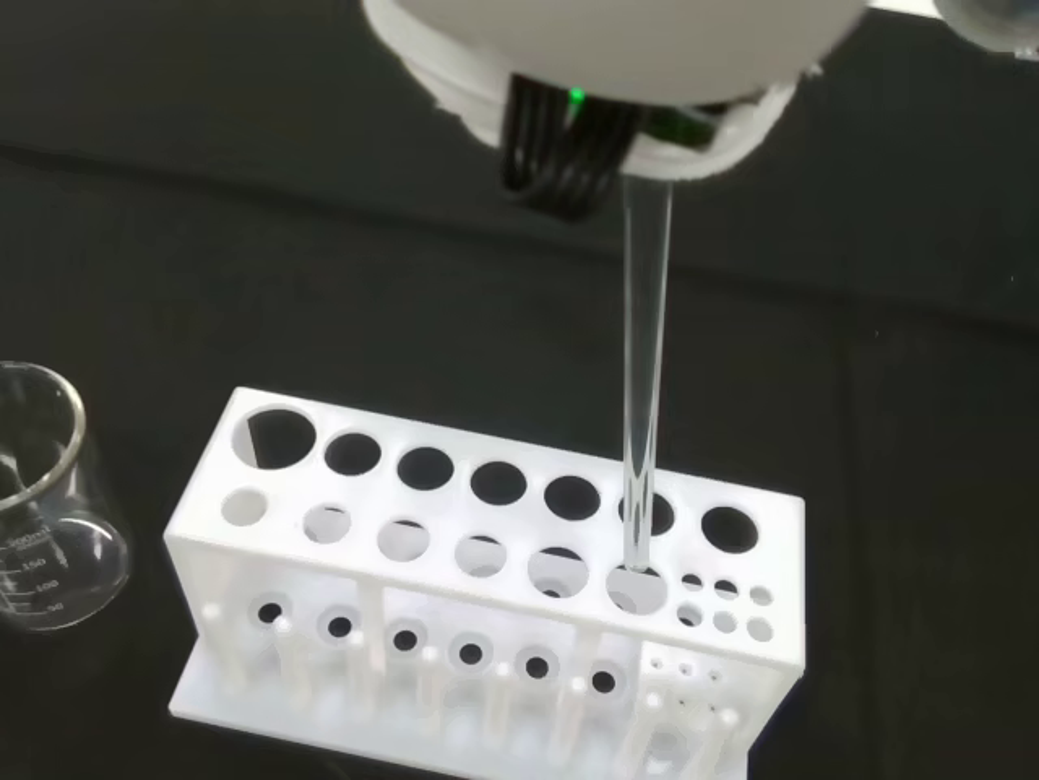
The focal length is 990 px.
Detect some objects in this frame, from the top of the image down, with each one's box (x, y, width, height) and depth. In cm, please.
glass beaker: [0, 361, 130, 271]; 38.5 cm
white test tube rack: [166, 388, 639, 392]; 43.3 cm

